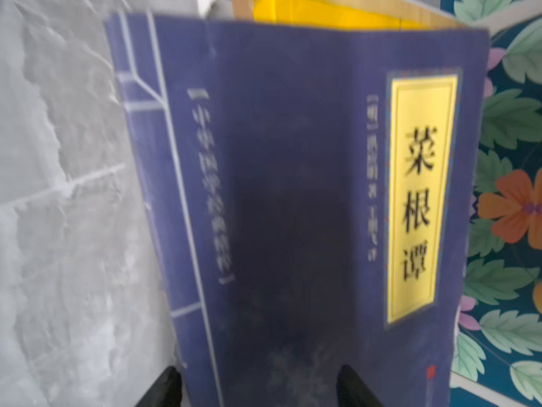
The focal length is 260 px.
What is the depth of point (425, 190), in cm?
11.3
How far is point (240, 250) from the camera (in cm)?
8.1
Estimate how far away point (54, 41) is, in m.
0.09
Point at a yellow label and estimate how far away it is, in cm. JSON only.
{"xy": [418, 197], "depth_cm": 11.2}
